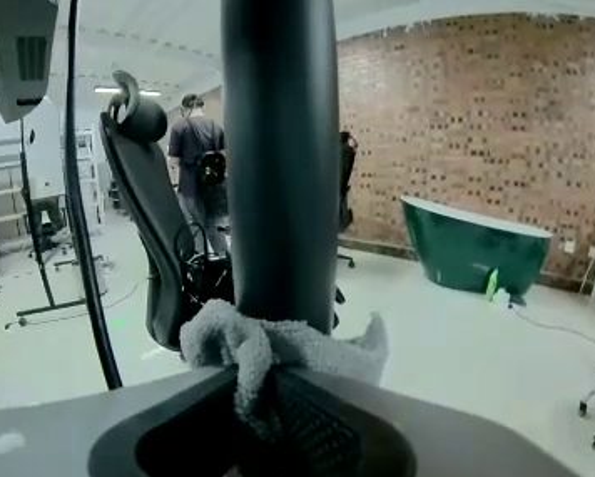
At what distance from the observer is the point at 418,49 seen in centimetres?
209.3

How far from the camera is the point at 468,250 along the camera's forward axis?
1.805 meters

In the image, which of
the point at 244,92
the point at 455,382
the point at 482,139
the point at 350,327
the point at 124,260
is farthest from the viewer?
the point at 124,260

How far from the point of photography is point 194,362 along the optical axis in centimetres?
10.6

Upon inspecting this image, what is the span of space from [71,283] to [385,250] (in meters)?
3.179

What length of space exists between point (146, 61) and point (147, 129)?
3727mm

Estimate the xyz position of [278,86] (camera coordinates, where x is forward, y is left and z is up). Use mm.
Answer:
(79, 5, 52)

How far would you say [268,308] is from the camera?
111 mm

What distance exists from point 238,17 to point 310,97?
0.138ft

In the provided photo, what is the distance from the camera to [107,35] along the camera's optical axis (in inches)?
85.55

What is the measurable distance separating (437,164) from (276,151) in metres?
2.682

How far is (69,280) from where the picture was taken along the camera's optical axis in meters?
1.766

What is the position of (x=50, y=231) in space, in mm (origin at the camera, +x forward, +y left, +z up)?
(2404, 3221, 102)

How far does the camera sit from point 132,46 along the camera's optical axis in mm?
2498

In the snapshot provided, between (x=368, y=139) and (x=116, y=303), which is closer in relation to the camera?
(x=116, y=303)

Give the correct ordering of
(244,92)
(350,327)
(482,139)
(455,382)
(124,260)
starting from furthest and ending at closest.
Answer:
(124,260)
(482,139)
(350,327)
(455,382)
(244,92)

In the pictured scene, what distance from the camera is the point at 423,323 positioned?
4.886 feet

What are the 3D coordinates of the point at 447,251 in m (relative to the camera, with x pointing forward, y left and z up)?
(1.911, -1.200, -0.103)

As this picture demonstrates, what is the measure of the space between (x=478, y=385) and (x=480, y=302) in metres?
0.963

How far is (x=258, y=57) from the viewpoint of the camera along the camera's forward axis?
0.077 metres

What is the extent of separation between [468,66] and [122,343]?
346.3 cm

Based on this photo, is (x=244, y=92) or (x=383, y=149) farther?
(x=383, y=149)
